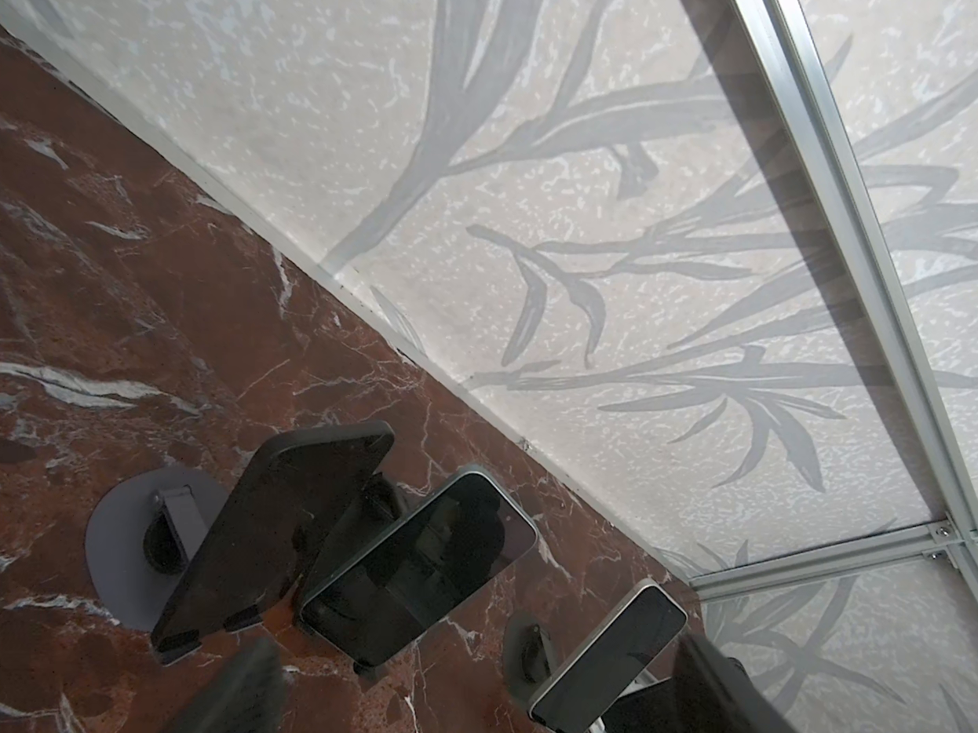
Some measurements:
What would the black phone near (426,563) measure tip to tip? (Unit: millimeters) Roughly 146 millimeters.
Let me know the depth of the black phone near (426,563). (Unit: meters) I'd estimate 0.326 meters.
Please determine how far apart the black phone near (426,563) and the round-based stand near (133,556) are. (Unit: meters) Looks like 0.163 meters.
